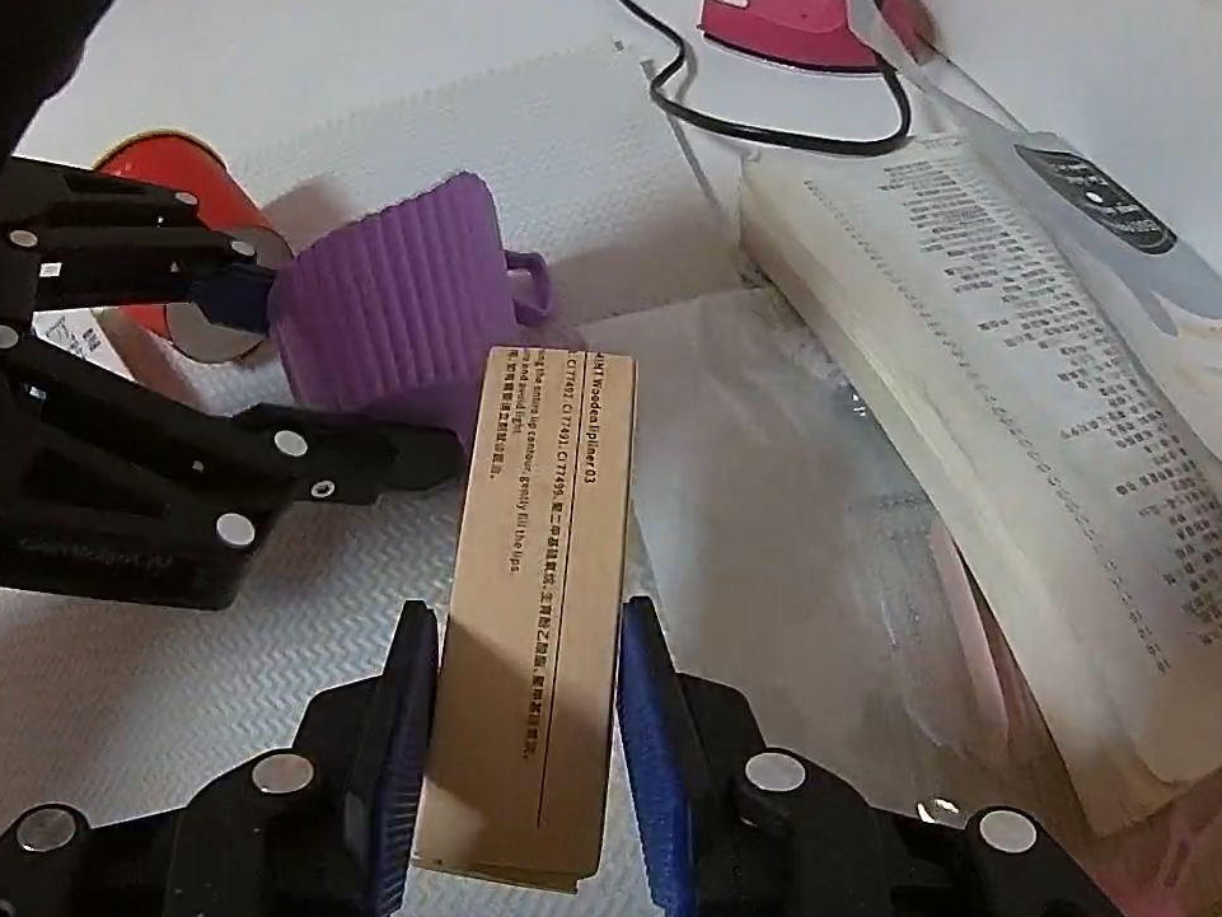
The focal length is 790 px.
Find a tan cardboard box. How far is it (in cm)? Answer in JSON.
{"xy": [538, 574], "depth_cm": 12.0}
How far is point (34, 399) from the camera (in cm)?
12.7
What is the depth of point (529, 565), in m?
0.120
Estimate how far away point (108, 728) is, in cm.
19.3
